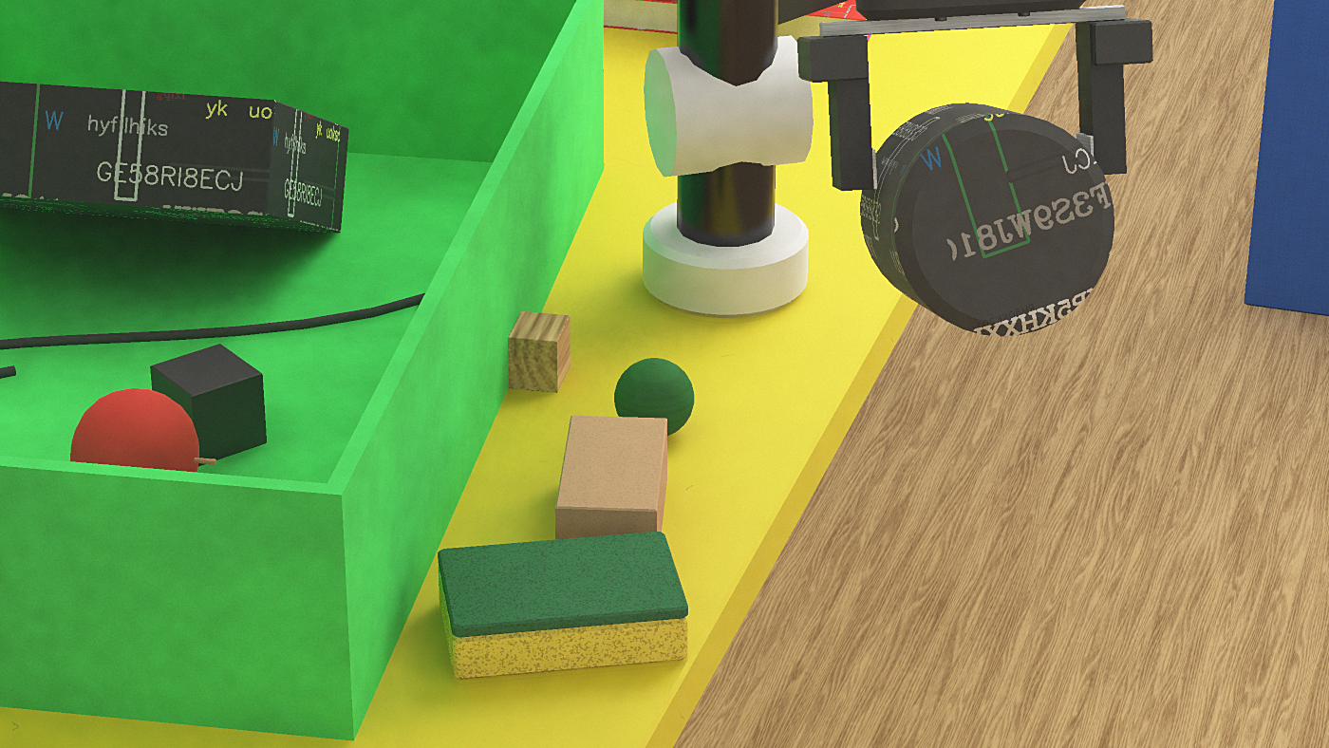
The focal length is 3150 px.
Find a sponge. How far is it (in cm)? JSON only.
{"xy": [562, 605], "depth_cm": 137.3}
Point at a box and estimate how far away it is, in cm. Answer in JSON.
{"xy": [612, 476], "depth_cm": 145.8}
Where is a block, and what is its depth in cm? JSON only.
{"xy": [539, 351], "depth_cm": 159.8}
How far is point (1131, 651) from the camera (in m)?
3.005
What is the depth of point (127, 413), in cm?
145.0
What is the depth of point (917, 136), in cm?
127.8
